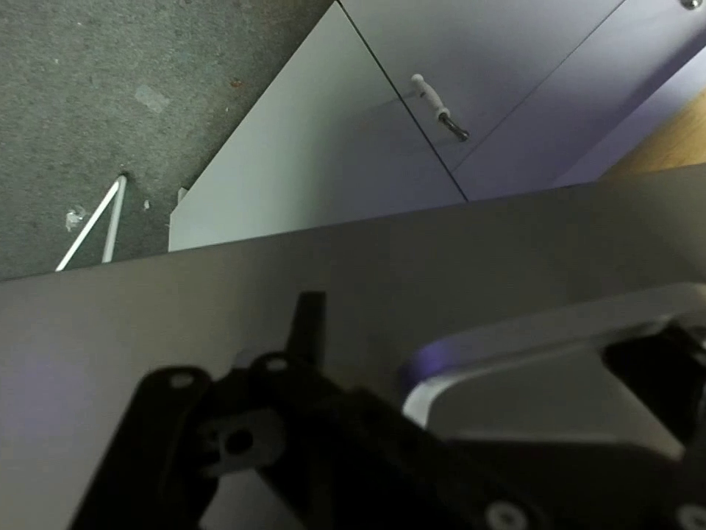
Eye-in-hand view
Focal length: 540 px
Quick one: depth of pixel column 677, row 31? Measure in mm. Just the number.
424
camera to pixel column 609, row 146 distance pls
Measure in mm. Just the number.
407
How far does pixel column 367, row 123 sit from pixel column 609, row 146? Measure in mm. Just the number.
383
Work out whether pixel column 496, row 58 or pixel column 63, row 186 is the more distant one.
pixel column 63, row 186
